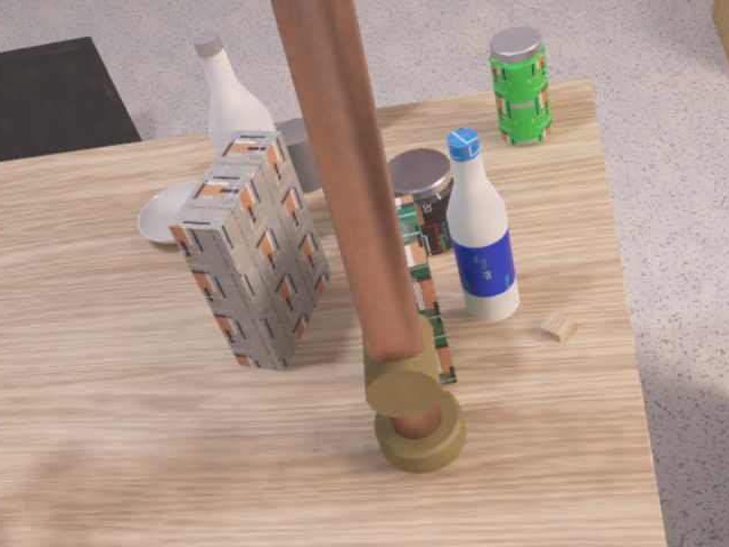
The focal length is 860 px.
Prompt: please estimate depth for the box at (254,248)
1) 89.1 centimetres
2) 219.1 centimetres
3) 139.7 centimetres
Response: 1) 89.1 centimetres

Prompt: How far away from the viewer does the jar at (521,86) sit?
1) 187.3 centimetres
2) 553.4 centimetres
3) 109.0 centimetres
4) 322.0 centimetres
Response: 3) 109.0 centimetres

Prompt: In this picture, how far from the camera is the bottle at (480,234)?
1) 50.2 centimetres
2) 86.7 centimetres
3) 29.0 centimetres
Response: 2) 86.7 centimetres

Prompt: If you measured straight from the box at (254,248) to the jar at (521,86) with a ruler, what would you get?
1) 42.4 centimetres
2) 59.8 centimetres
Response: 1) 42.4 centimetres

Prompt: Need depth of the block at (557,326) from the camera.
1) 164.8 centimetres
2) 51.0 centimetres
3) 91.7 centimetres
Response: 3) 91.7 centimetres

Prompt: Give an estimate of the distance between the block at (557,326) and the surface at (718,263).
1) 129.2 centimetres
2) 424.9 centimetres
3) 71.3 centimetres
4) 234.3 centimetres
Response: 1) 129.2 centimetres

